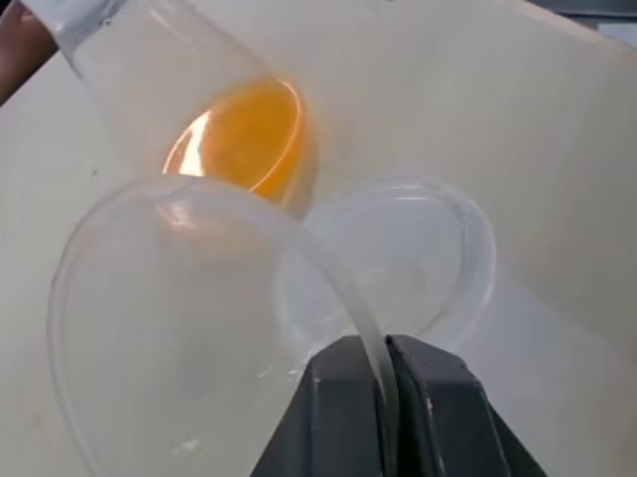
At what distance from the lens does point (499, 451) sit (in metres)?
0.067

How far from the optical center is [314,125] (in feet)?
1.231

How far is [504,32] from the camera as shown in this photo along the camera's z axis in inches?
13.57

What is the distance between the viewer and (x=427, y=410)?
71 millimetres

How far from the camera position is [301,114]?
375 mm

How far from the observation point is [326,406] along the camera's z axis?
0.072 m

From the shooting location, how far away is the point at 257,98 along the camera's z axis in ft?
1.323
